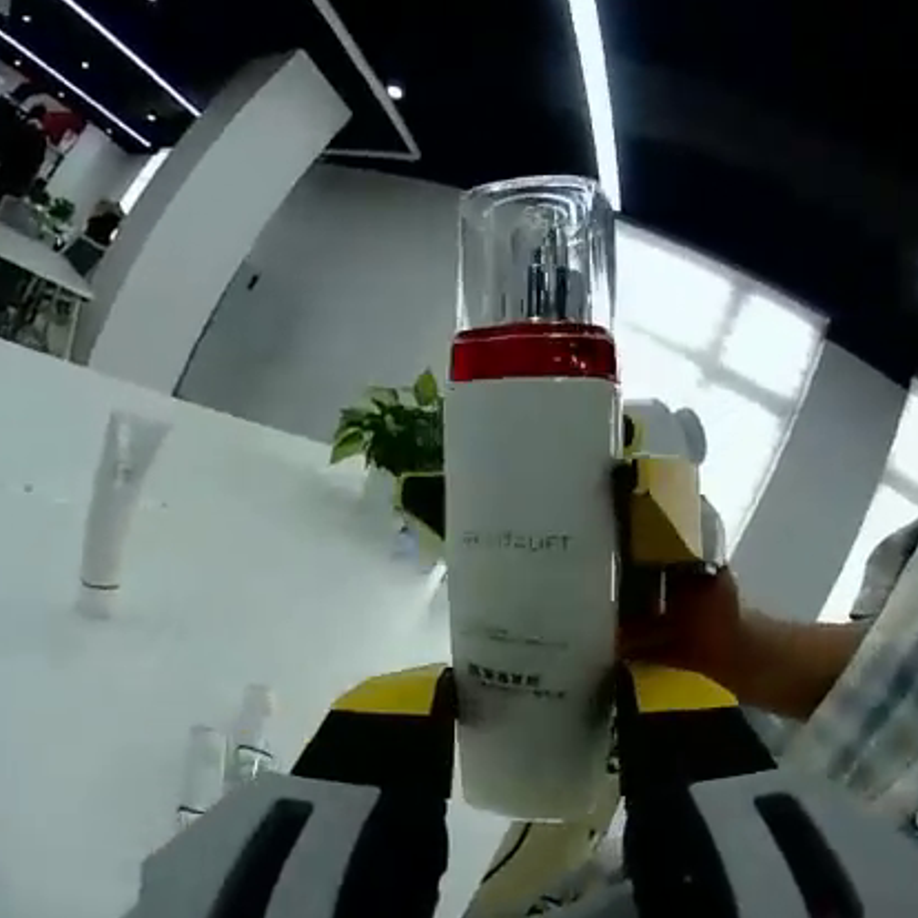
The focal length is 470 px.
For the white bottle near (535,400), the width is 4 cm.
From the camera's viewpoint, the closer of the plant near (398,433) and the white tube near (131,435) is the white tube.
